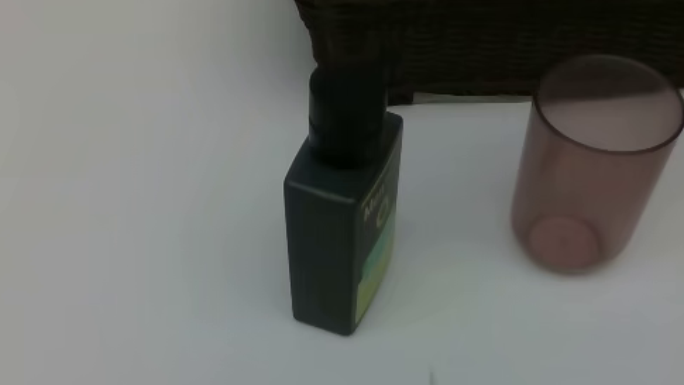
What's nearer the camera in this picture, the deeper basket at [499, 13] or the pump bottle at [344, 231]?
the pump bottle
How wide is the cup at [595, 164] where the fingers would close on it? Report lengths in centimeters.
roughly 6.4 centimeters
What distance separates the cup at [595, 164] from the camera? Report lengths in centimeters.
roughly 37.8 centimeters
